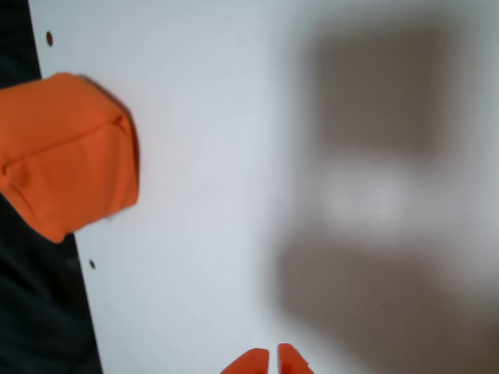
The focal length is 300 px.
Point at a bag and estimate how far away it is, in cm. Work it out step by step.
Location: (62, 153)
Endpoints: (27, 83), (97, 220)
Size in pixels = √((97 − 27)² + (220 − 83)²) = 154 px
Actual size ≈ 7.0 cm
Distance = focal length × actual size / size in pixels = 300 × 7.0 / 154 = 13.6 cm
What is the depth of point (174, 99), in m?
0.125
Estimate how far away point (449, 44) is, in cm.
7.3
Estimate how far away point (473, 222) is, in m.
0.082
